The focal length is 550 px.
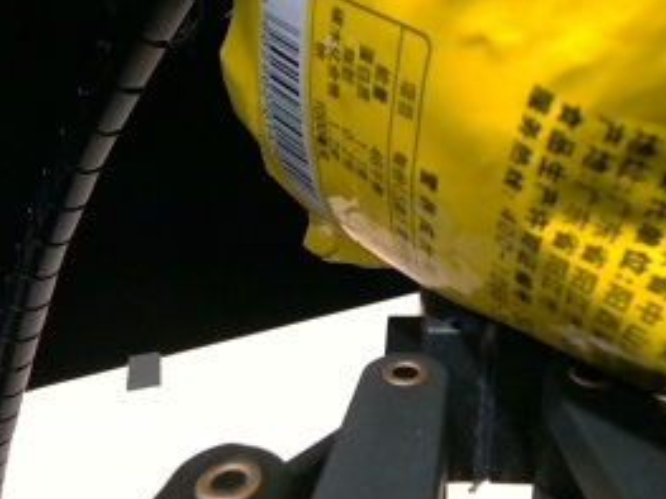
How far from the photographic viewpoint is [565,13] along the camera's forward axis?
47 millimetres

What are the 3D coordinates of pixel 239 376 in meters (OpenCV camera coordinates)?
(-0.064, 0.089, 0.400)

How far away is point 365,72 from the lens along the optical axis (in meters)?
0.06

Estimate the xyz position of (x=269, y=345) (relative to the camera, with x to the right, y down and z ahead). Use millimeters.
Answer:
(-47, 75, 440)

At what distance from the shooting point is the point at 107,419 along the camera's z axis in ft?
1.19

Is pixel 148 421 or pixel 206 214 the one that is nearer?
pixel 148 421

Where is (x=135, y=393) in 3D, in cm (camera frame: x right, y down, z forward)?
(-12.9, 9.6, 38.8)

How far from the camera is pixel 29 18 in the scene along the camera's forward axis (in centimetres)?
68.8

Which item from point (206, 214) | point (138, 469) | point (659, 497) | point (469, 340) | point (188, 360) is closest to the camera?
point (659, 497)

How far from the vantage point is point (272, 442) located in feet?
1.08

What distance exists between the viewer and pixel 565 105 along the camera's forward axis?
4.9 centimetres

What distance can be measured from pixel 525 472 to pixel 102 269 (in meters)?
0.79

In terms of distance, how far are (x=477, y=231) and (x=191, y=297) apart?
802 mm

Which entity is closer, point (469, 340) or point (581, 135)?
point (581, 135)

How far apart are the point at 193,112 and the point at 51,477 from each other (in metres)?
0.53

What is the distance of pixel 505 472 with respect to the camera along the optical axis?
0.08 m

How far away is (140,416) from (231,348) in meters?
0.09

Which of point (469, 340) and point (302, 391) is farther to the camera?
point (302, 391)

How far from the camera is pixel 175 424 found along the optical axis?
353 millimetres

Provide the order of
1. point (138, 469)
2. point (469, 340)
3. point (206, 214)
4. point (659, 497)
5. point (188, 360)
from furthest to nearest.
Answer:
point (206, 214) → point (188, 360) → point (138, 469) → point (469, 340) → point (659, 497)

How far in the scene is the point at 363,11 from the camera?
60mm

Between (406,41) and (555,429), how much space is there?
48mm

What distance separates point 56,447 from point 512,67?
36.2 cm
